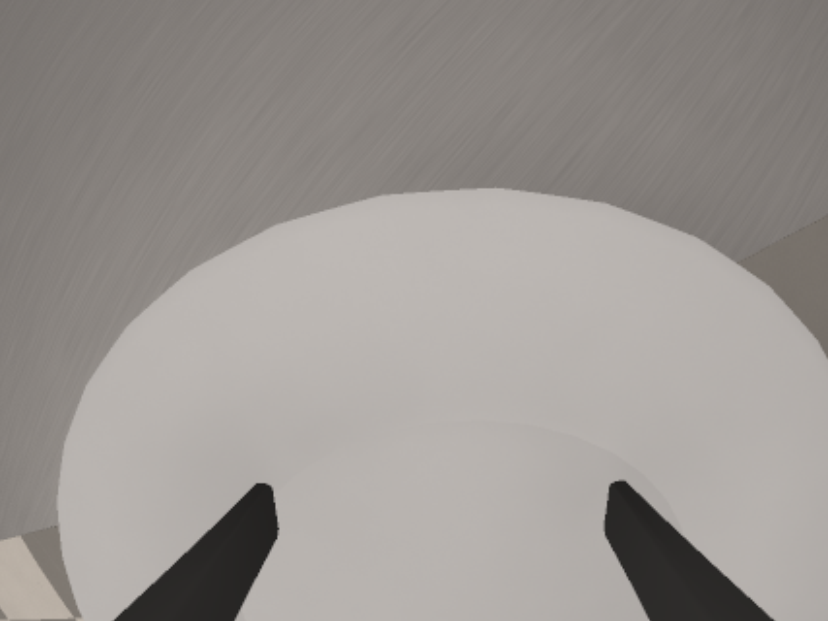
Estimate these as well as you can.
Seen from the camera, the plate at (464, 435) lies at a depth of 4.0 inches.
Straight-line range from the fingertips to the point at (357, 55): 4.0 inches.
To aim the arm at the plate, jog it 0.2 inches to the right and 0.6 inches up.
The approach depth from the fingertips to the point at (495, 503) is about 0.3 inches.
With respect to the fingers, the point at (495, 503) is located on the right.
